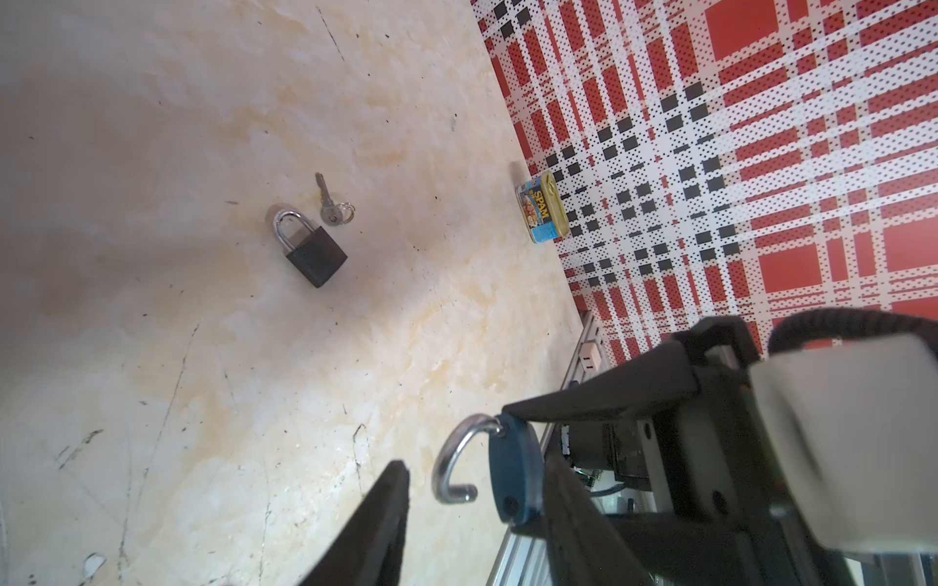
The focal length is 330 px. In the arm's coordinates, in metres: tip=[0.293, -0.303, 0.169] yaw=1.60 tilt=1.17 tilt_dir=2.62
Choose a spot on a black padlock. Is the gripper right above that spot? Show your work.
Black padlock: pixel (314, 254)
Going straight down, the gripper lands at: (250, 469)
Offset right in the image ≈ 0.002 m
Offset up in the image ≈ 0.123 m
Image right, in the arm's axes = (cos(yaw), sin(yaw)) = (cos(1.60), sin(1.60)) = (-0.029, 1.000)
Image up, in the arm's axes = (-sin(yaw), cos(yaw)) = (-1.000, -0.029)
Move = offset right × image right + offset up × image up = 0.002 × (-0.029, 1.000) + 0.123 × (-1.000, -0.029) = (-0.123, -0.002) m
Target = tip + move = (0.293, -0.303) + (-0.123, -0.002) = (0.170, -0.305) m
Distance to move = √((-0.123)² + (-0.002)²) = 0.123 m
Lined up (within 0.02 m)? 0.123 ≥ 0.02, so no
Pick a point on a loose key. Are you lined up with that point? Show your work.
Loose key: pixel (329, 200)
Going straight down, the gripper lands at: (250, 469)
Offset right in the image ≈ 0.007 m
Offset up in the image ≈ 0.173 m
Image right, in the arm's axes = (cos(yaw), sin(yaw)) = (cos(1.60), sin(1.60)) = (-0.029, 1.000)
Image up, in the arm's axes = (-sin(yaw), cos(yaw)) = (-1.000, -0.029)
Move = offset right × image right + offset up × image up = 0.007 × (-0.029, 1.000) + 0.173 × (-1.000, -0.029) = (-0.173, 0.002) m
Target = tip + move = (0.293, -0.303) + (-0.173, 0.002) = (0.120, -0.301) m
Distance to move = √((-0.173)² + 0.002²) = 0.173 m
Lined up (within 0.02 m)? 0.173 ≥ 0.02, so no
